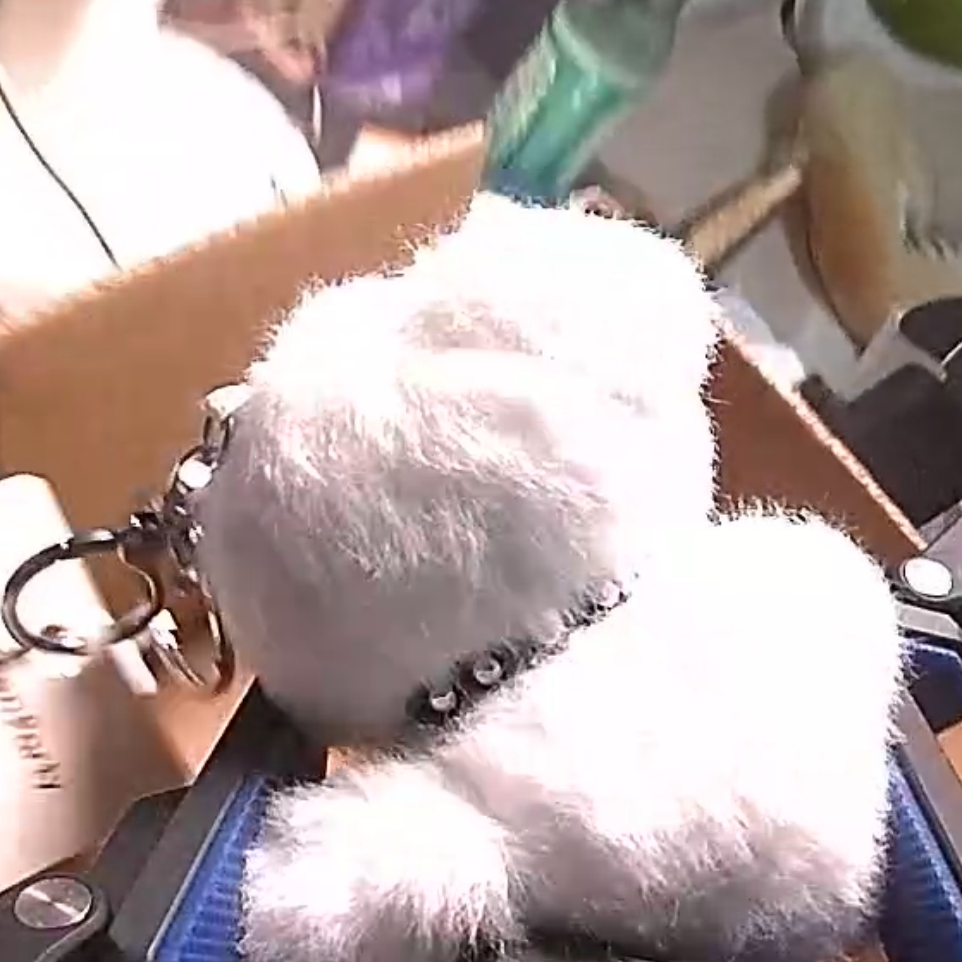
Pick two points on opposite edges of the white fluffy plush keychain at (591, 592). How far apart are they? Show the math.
Real size ≈ 6.5 cm
Edge pixels: (221, 622), (875, 570)
Apparent size = √((875 − 221)² + (622 − 570)²) = 656 px
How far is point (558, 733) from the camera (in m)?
0.089
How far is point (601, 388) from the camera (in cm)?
9.6
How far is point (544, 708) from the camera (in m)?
0.091
